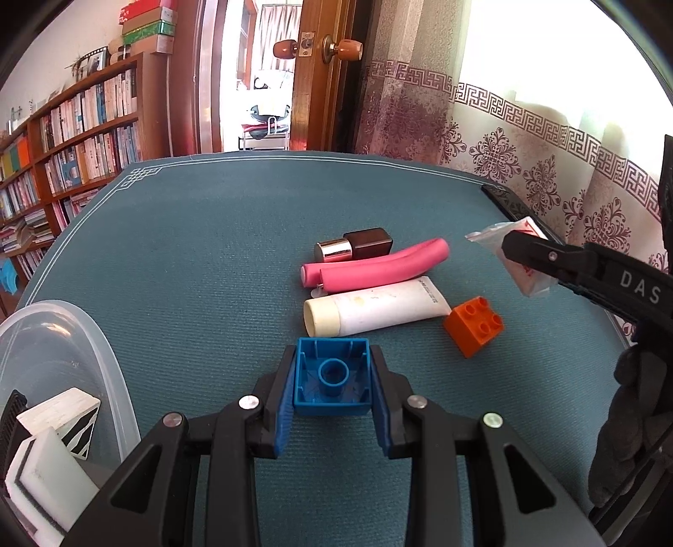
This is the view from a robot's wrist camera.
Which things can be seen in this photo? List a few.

toy bricks, white tube, pink tube, plastic bin, bookshelf, curtain

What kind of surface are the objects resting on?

a dark teal tabletop

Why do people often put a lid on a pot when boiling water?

A lid traps heat, so the water boils faster.

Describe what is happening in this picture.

A black gripper holds a blue toy brick over a table with several small items, while a second gripper on the right holds a small plastic-wrapped packet.

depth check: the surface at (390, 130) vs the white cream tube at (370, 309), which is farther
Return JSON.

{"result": "surface at (390, 130)"}

